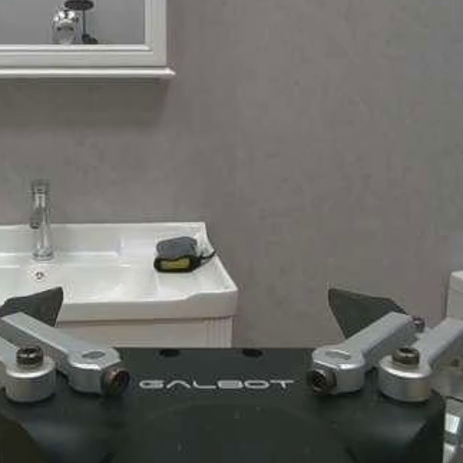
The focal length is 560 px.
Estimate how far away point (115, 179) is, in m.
1.44
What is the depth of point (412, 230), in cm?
151.0
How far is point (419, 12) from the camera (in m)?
1.45
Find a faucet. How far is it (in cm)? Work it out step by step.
Position in the image: (43, 253)
Edge pixels: (39, 179), (43, 259)
Size in the image = √((43 − 39)² + (259 − 179)²) = 80 px
True size ≈ 19.7 cm
Distance = focal length × true size ÷ size in the image = 560 × 19.7 ÷ 80 = 137.9 cm
